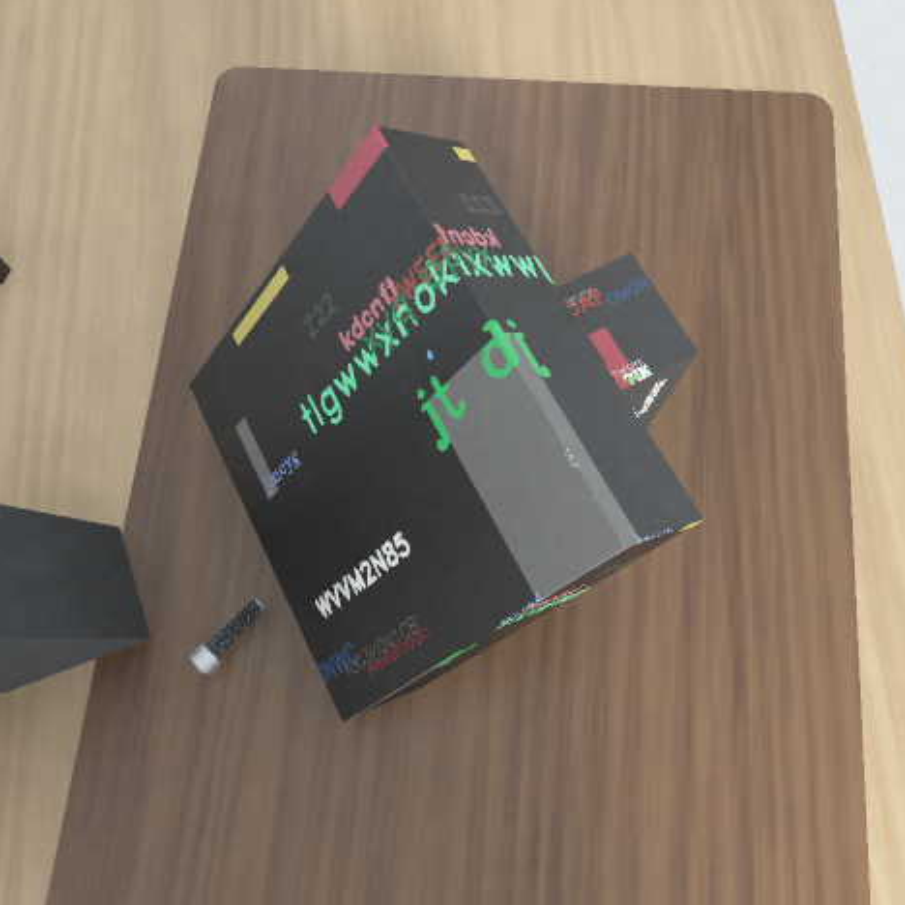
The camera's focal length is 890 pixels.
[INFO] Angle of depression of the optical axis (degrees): 72
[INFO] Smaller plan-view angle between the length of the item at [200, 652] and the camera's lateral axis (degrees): 48
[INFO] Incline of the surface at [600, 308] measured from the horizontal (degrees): 0
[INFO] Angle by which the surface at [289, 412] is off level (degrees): 49
